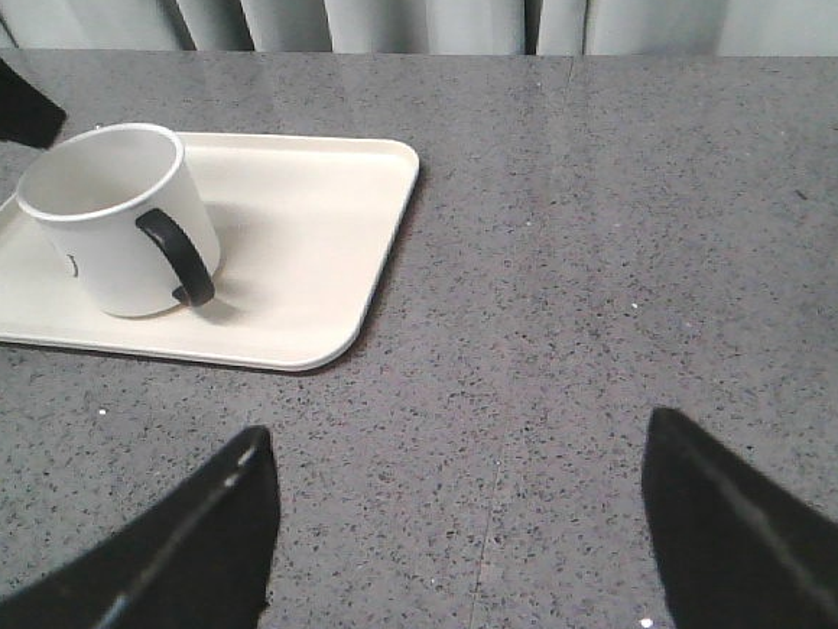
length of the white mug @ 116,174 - 4.6 in
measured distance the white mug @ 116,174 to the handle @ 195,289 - 4.4 in
